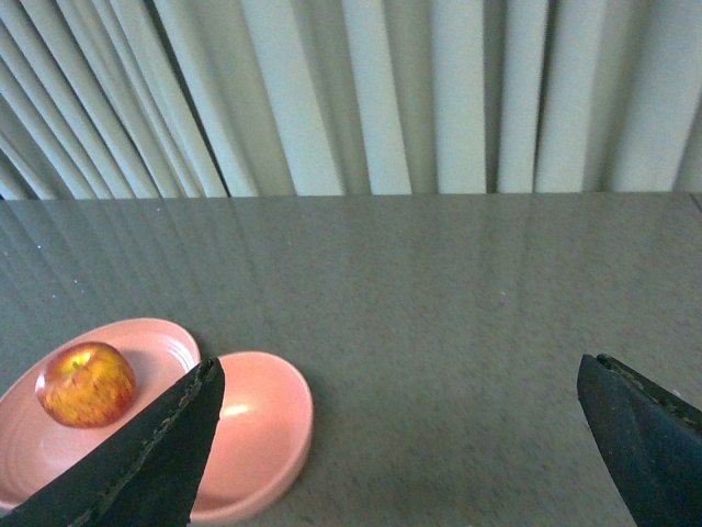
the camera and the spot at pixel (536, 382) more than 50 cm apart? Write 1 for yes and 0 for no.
0
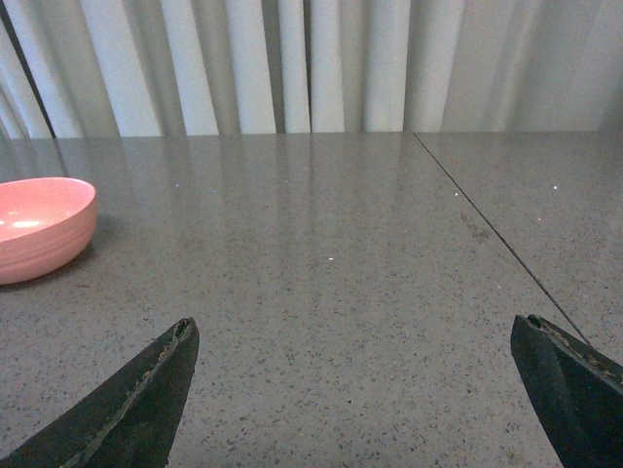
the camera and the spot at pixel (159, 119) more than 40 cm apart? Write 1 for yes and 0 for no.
1
